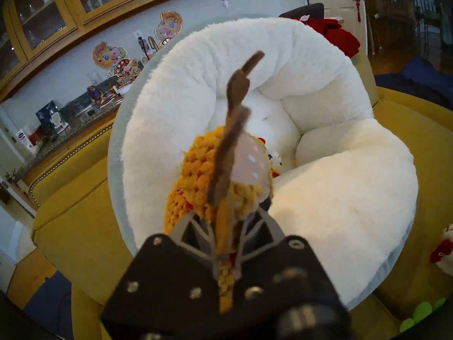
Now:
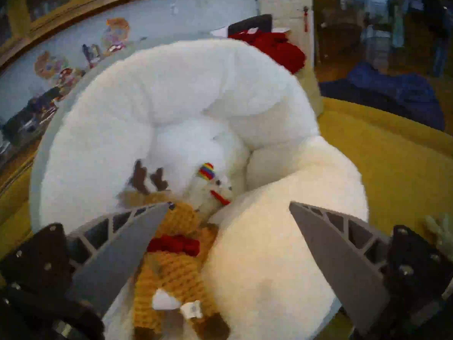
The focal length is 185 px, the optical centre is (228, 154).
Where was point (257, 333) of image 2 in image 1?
hidden
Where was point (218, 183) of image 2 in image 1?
[270, 157]
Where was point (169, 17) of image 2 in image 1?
[219, 10]
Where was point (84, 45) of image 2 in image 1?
[140, 38]
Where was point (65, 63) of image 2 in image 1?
[122, 54]
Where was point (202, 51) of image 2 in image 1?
[263, 27]
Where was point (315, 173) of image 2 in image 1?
[368, 150]
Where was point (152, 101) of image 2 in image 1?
[220, 69]
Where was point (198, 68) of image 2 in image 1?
[260, 41]
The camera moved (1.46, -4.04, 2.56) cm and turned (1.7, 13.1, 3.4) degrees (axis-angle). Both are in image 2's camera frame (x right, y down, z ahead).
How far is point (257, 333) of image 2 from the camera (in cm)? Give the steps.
Match in image 1: hidden, so can't triangulate
Depth by eye ≈ 14.1 cm
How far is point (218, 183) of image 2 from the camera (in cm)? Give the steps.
Match in image 1: (270, 157)
Lens distortion: small
Without the rotation = (270, 157) rotated by (-1.7, -13.1, -3.4) degrees = (227, 161)
Disparity in y = 161 - 183 = -22 px
Pixels from centre = 161 - 154 = 7 px
Depth = (focal length · move down - pixels from centre · move ahead) / disparity = (185 · (-4.04) - 7 · 2.56) / (-22) = (-747.4 - 17.92) / (-22) = -765.32 / (-22) = 34.8 cm
